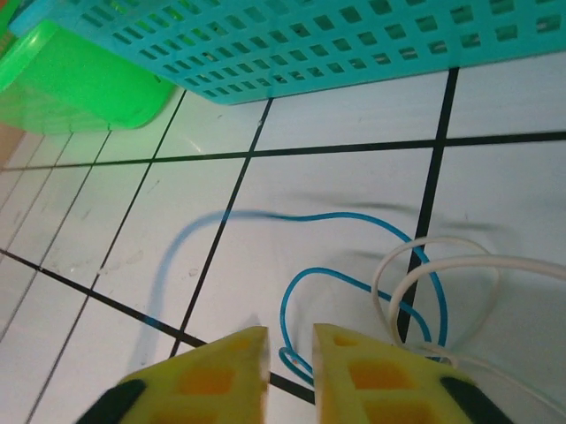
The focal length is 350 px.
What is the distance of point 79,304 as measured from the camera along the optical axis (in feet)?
0.751

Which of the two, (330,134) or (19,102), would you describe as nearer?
(330,134)

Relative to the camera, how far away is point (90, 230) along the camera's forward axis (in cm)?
26.4

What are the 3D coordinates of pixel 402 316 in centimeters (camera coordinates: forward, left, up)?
(11.2, -3.9, -3.3)

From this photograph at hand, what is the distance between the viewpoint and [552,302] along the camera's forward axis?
0.305ft

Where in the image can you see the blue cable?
[301, 215]

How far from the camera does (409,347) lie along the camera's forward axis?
107mm

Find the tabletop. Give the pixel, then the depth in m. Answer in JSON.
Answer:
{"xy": [336, 123], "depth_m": 0.166}

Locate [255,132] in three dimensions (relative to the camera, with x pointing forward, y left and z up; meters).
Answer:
(0.200, 0.016, 0.047)

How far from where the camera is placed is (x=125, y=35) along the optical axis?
0.504 feet

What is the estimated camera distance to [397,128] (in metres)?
0.145

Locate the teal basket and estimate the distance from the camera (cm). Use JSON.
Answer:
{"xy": [354, 44], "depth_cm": 13.2}

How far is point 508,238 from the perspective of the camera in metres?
0.105

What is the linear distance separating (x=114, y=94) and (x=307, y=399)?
0.773 feet

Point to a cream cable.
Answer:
(513, 261)

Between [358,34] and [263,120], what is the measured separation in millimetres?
84

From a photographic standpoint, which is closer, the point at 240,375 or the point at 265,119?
the point at 240,375

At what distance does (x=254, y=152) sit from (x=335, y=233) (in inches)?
2.99

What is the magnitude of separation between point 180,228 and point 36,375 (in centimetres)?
13.8

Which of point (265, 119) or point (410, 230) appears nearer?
point (410, 230)

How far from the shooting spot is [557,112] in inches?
4.43
